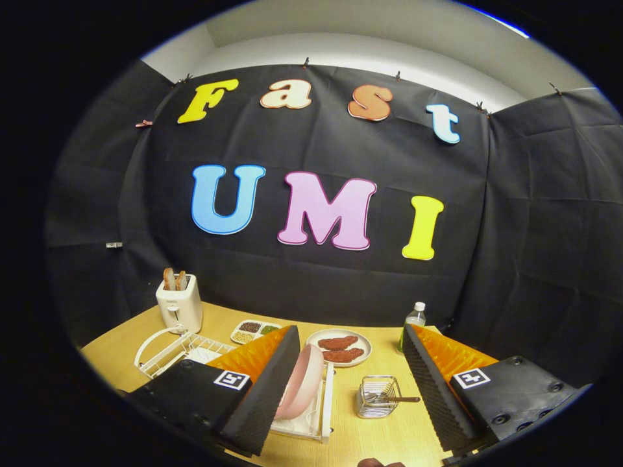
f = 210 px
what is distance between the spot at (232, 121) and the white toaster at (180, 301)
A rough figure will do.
~802 millimeters
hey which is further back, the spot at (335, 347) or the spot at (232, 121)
the spot at (232, 121)
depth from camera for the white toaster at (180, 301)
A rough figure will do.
~516 millimeters
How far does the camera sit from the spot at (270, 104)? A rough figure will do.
~753 millimeters
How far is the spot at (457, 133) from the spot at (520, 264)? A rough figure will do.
~769 millimeters
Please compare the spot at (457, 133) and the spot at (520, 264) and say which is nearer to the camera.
the spot at (520, 264)
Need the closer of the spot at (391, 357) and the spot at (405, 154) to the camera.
the spot at (391, 357)
